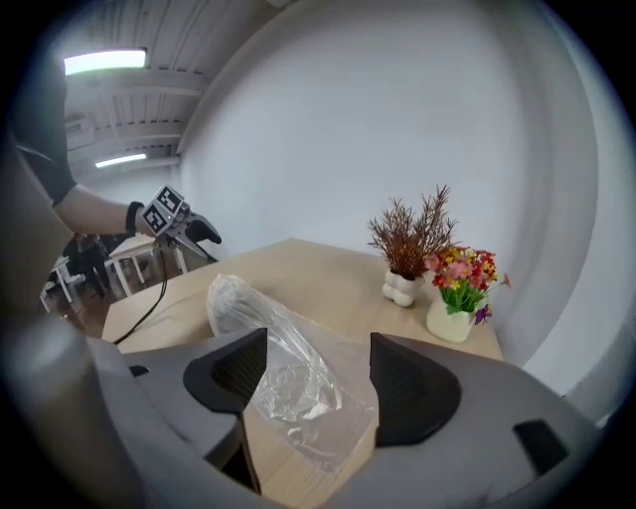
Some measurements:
Input: Do you have the crinkled bag in sight? True or false?
Output: true
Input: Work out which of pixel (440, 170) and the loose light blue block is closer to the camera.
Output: I don't see the loose light blue block anywhere in the frame.
Input: How far is pixel (280, 208) located from pixel (349, 325)?
Output: about 92 centimetres
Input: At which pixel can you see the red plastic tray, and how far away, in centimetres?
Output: There isn't a red plastic tray in this view.
